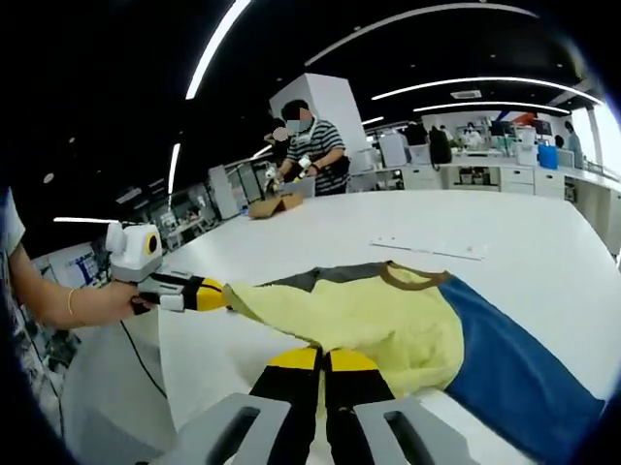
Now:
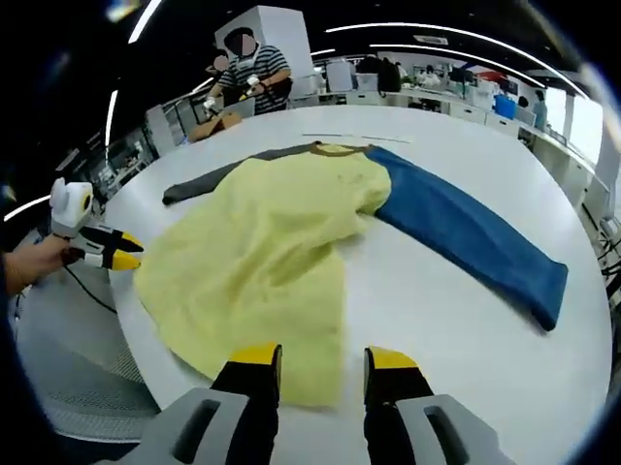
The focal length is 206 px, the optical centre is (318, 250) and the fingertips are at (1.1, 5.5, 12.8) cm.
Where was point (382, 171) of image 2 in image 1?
[457, 323]
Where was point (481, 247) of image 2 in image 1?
[536, 414]
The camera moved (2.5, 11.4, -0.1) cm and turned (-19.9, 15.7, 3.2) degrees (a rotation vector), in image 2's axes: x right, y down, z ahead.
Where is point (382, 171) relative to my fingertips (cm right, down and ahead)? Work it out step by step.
In image 1: (457, 323)
Lens distortion: too large to triangulate
Depth ≈ 24.7 cm
Right of the camera ≈ 8.4 cm
Down from the camera ≈ -10.4 cm
Offset = (right, down, depth) − fingertips = (8.4, -10.4, 24.7) − (1.1, 5.5, 12.8) = (7.3, -15.9, 11.9) cm
Between the fingers? no
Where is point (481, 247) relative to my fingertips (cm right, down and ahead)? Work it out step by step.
In image 1: (536, 414)
Lens distortion: too large to triangulate
Depth ≈ 15.3 cm
Right of the camera ≈ 15.7 cm
Down from the camera ≈ -0.3 cm
Offset = (right, down, depth) − fingertips = (15.7, -0.3, 15.3) − (1.1, 5.5, 12.8) = (14.6, -5.8, 2.5) cm
Between the fingers? no
